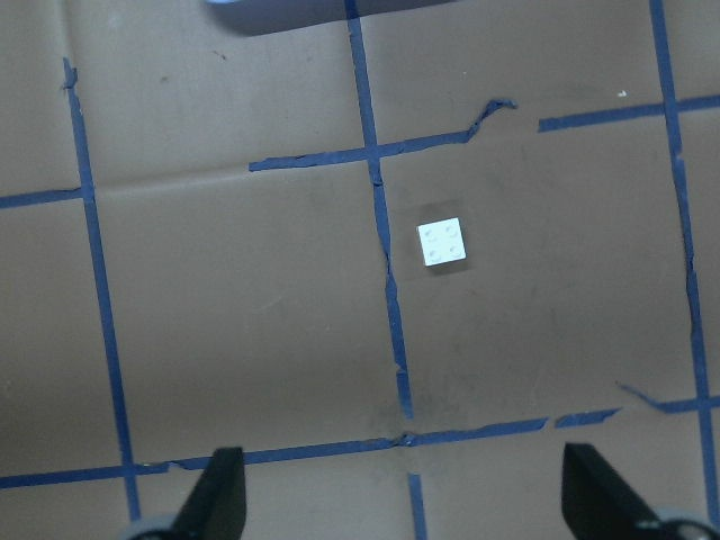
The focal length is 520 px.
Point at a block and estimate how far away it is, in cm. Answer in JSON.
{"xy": [444, 241], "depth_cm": 40.8}
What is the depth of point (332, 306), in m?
0.433
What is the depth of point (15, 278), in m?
0.444
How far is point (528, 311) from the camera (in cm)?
42.5
